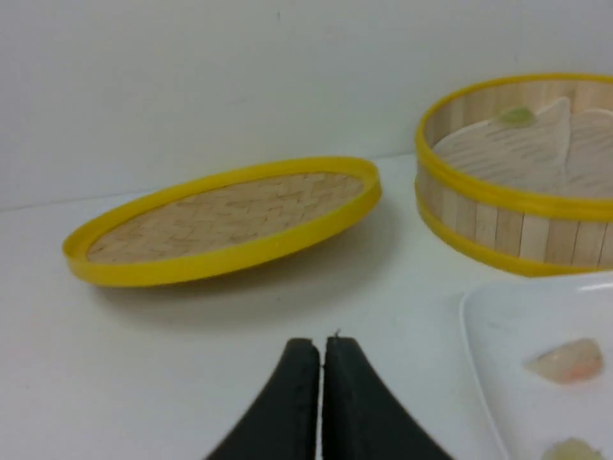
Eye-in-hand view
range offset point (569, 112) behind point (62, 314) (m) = 0.140
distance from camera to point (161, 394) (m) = 0.374
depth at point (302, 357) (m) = 0.104
